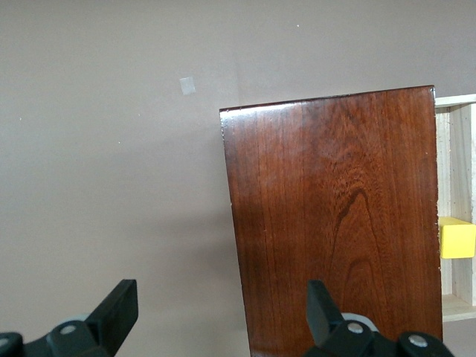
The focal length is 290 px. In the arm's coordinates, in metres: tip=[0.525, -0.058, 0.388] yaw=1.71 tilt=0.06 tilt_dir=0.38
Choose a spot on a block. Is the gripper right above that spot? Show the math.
Block: pixel (456, 239)
Going straight down, the gripper lands at: (229, 211)
Gap right in the image ≈ 0.316 m
Gap up in the image ≈ -0.061 m
Image right, in the arm's axes = (cos(yaw), sin(yaw)) = (cos(1.71), sin(1.71)) = (-0.139, 0.990)
Image up, in the arm's axes = (-sin(yaw), cos(yaw)) = (-0.990, -0.139)
Move = gap right × image right + gap up × image up = 0.316 × (-0.139, 0.990) + (-0.061) × (-0.990, -0.139) = (0.016, 0.321) m
New position = tip + move = (0.525, -0.058) + (0.016, 0.321) = (0.541, 0.263) m
Distance to move = √(0.016² + 0.321²) = 0.321 m
Lined up (within 0.02 m)? 0.321 ≥ 0.02, so no
